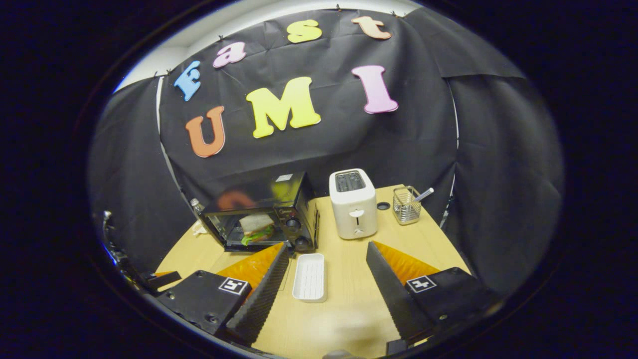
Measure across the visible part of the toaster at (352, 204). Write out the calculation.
True size ~ 11.1 cm
Endpoints: (332, 208), (376, 200)
Size in the image = sqrt((376 - 332)**2 + (208 - 200)**2) = 45 px
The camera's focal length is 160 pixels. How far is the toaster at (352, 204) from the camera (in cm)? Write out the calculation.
Distance = focal length * true size / size in the image = 160 * 11.1 / 45 = 39.5 cm
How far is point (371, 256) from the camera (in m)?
0.126
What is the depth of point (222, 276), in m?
0.069
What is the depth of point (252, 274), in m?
0.087
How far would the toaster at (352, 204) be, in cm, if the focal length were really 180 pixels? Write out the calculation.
Distance = focal length * true size / size in the image = 180 * 11.1 / 45 = 44.4 cm
